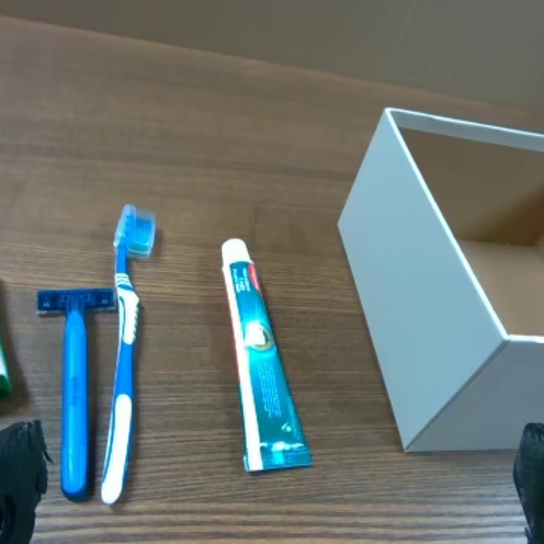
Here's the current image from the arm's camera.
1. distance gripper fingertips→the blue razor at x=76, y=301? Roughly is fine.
0.21 m in a straight line.
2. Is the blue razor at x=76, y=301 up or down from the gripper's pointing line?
For pointing at the blue razor at x=76, y=301, the required vertical shift in the end effector's frame is down.
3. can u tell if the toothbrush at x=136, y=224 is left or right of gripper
Looks like left.
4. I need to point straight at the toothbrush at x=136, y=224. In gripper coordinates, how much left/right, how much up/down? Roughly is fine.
Shift 0.10 m to the left and 0.04 m down.
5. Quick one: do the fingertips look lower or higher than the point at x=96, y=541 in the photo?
In the photo, the fingertips appear higher than the point at x=96, y=541.
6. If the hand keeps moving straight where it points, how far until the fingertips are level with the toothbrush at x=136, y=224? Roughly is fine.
Roughly 0.23 m.
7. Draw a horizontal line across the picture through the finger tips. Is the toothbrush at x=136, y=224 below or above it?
In the picture, the toothbrush at x=136, y=224 is above the finger tips.
